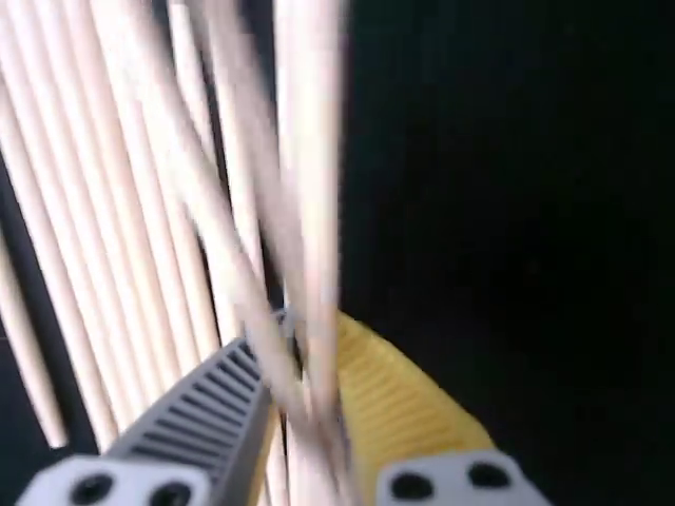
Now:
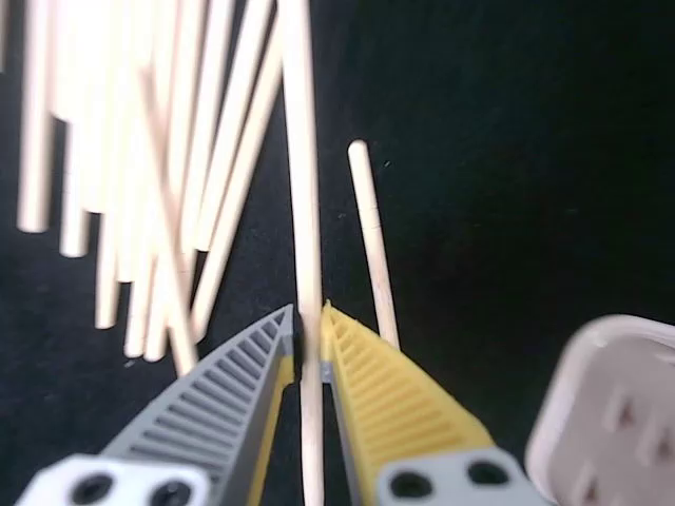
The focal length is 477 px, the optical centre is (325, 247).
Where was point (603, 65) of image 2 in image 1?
out of view
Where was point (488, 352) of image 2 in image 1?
out of view
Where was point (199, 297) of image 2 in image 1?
out of view
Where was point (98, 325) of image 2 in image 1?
out of view
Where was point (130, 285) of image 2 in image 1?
out of view
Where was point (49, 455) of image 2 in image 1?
out of view
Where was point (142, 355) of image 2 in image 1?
out of view
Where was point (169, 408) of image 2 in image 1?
on the gripper
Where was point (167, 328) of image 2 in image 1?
out of view
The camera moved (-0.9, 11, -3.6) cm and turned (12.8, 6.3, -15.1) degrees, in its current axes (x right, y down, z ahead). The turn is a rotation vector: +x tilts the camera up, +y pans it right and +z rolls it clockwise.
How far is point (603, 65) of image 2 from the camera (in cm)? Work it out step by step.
Same point in image 1: out of view, so can't triangulate
Depth by eye ≈ 14.7 cm
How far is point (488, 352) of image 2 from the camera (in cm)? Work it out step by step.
Same point in image 1: out of view, so can't triangulate
Depth by eye ≈ 16.3 cm
